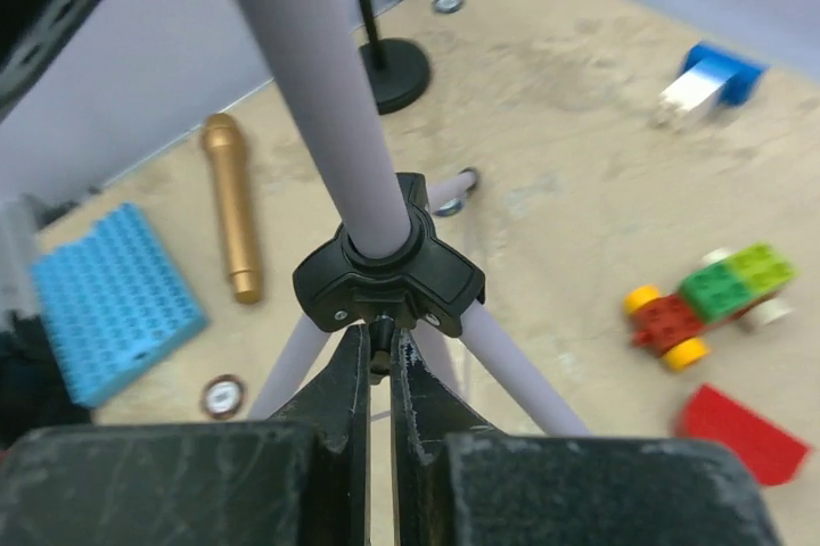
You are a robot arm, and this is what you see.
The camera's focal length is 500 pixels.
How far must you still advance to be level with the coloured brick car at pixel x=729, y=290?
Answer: 14 centimetres ahead.
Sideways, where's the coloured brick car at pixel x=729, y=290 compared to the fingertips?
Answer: It comes to 23 centimetres right.
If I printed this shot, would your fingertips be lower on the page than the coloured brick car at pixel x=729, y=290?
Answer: Yes.
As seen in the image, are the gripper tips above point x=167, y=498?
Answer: Yes.
